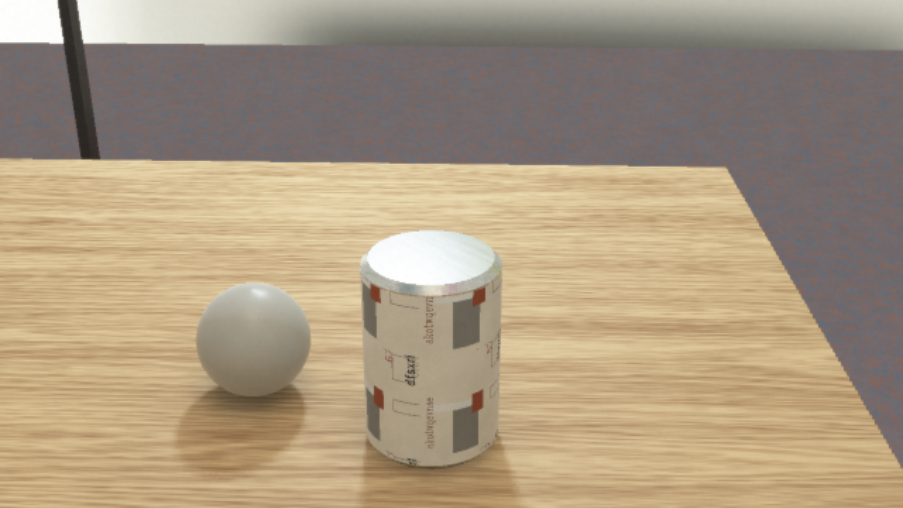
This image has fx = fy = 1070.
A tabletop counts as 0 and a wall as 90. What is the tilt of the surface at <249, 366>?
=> About 88 degrees.
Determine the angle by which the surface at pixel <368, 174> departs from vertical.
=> About 90 degrees.
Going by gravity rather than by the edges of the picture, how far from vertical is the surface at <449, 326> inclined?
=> About 0 degrees.
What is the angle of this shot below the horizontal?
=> About 25 degrees.
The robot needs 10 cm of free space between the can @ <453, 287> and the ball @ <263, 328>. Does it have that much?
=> No.
